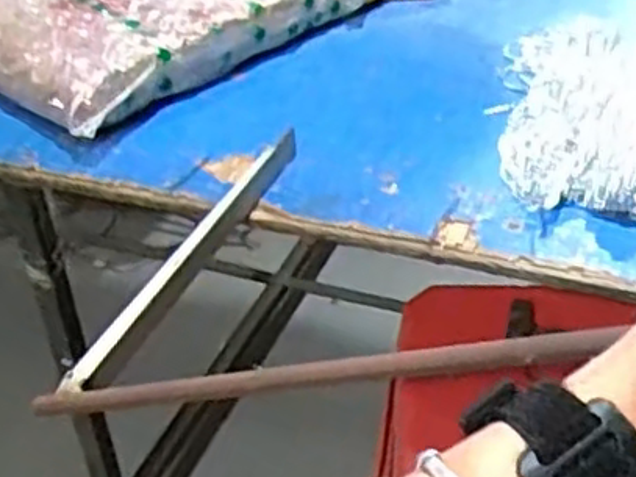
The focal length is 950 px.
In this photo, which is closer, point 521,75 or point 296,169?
point 296,169

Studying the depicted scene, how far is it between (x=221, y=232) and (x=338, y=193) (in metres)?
0.113

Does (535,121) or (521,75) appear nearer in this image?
(535,121)

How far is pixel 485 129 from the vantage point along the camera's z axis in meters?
0.877

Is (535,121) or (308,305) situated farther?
(308,305)

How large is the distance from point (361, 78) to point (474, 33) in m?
0.168

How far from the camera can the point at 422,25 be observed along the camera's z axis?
110.0 centimetres

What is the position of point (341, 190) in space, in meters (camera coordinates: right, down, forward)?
(0.020, -0.041, 0.811)

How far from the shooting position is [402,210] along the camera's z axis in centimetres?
78.5

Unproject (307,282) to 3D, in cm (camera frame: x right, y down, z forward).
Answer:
(-2.0, 8.4, 182.8)

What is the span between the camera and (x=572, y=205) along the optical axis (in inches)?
29.79

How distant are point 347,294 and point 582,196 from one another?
114.5 cm

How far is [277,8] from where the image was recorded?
1016 millimetres

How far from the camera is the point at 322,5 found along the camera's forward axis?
105.9cm

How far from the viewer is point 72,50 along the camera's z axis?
0.920 meters

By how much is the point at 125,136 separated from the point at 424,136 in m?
0.283

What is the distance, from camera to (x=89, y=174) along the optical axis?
0.858 m

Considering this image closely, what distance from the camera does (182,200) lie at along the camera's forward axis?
0.819 metres

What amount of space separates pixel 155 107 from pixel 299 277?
0.900 m

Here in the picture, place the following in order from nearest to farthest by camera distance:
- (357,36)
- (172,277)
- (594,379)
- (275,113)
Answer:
1. (594,379)
2. (172,277)
3. (275,113)
4. (357,36)

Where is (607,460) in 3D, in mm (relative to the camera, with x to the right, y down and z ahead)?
(82, 63, 267)

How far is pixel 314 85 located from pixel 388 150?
0.162 m

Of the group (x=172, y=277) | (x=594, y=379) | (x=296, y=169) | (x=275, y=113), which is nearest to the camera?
(x=594, y=379)
